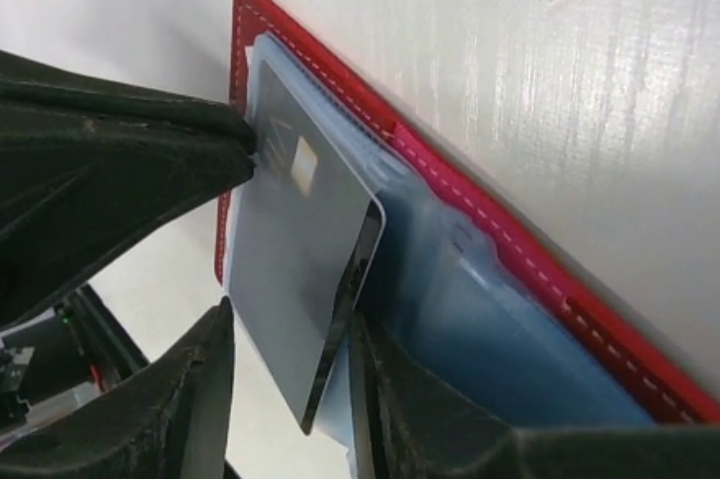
Horizontally, the red cover located at (645, 371) is offset from the gripper to the right.
